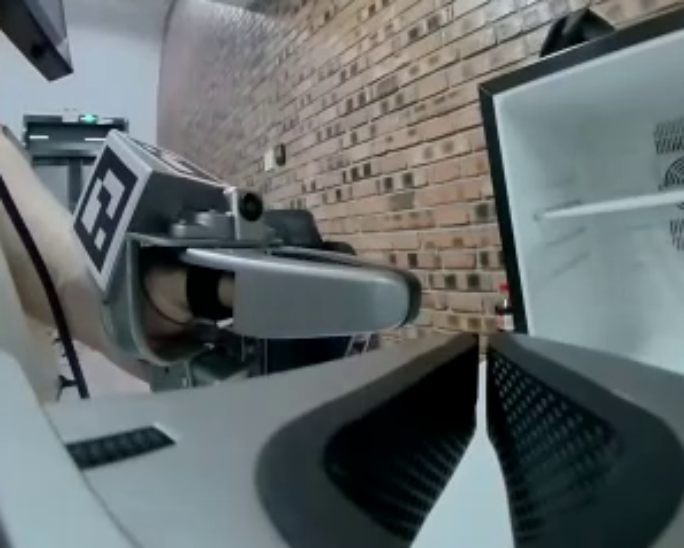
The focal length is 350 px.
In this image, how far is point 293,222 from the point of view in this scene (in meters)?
1.21

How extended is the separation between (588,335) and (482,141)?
51.8 centimetres

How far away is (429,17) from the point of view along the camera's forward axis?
75.7cm

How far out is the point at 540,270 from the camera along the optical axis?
0.38m

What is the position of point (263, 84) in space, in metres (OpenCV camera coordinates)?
(-0.476, -0.957, 1.754)

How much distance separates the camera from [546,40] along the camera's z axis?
0.34 metres

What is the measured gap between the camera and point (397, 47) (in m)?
0.89

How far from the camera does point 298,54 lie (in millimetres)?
1398

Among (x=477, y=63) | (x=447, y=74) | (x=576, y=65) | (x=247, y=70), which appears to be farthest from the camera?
(x=247, y=70)

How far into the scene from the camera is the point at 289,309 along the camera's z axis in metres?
0.15

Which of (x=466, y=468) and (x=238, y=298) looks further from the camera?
(x=466, y=468)

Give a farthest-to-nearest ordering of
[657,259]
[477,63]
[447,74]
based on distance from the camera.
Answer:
1. [447,74]
2. [477,63]
3. [657,259]

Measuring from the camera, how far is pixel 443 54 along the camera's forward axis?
0.75m

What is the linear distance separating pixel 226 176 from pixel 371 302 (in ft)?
8.47

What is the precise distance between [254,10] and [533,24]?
1.90 metres

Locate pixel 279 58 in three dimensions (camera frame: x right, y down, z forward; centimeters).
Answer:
(-37.3, -100.0, 155.9)

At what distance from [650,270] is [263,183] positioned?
1841 mm

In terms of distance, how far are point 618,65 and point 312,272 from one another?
0.34 meters

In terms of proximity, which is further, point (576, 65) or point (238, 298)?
point (576, 65)

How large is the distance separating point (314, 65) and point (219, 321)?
140.7cm

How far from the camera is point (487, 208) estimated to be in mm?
776

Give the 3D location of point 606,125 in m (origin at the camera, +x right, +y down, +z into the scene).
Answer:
(0.383, -0.205, 0.376)
